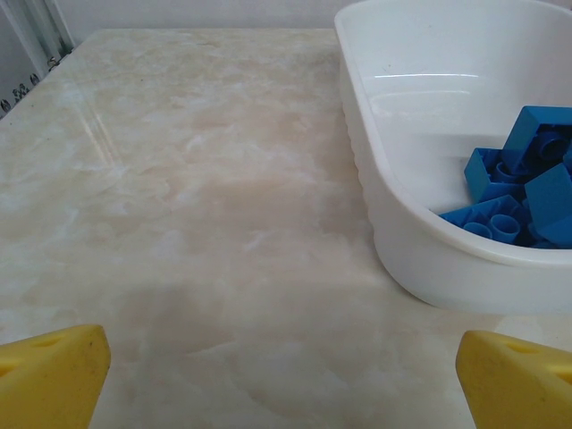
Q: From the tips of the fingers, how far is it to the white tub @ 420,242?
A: about 2.8 inches
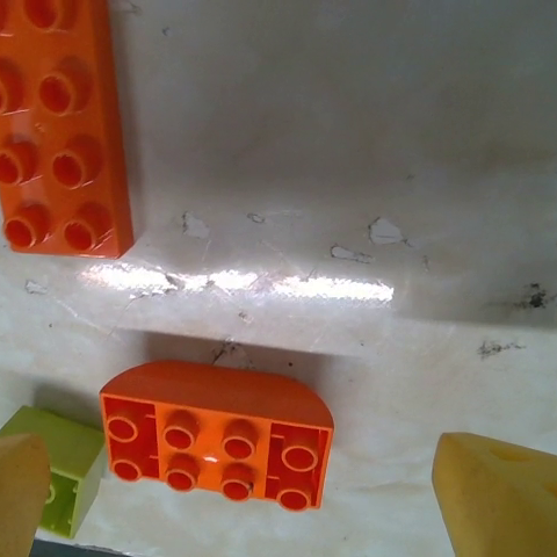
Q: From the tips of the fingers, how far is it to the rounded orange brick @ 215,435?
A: about 1.2 inches
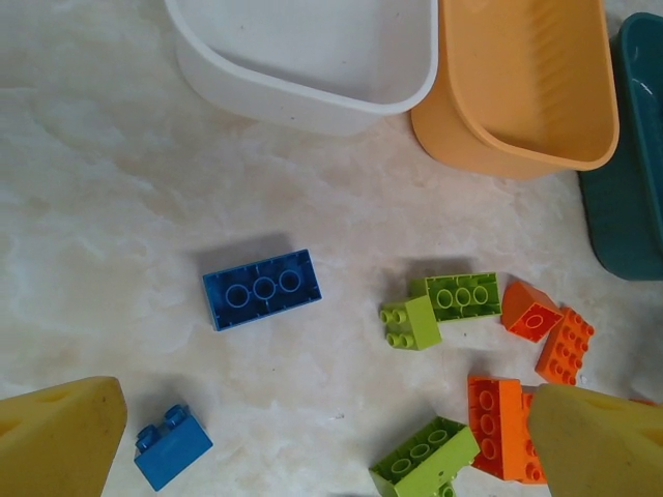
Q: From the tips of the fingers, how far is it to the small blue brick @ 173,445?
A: about 5.4 inches
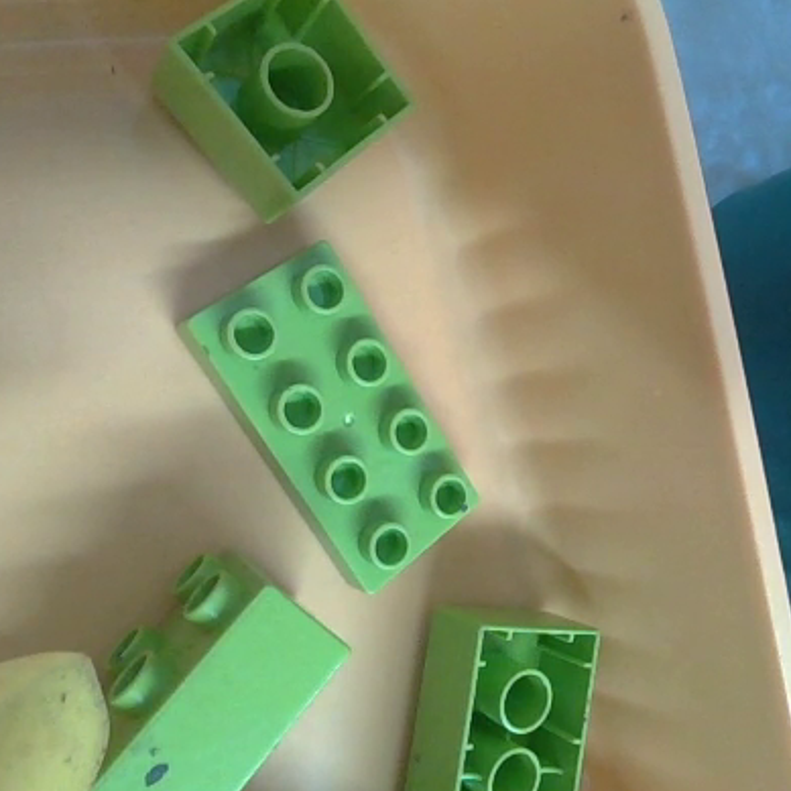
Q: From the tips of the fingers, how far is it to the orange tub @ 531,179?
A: about 3.9 inches
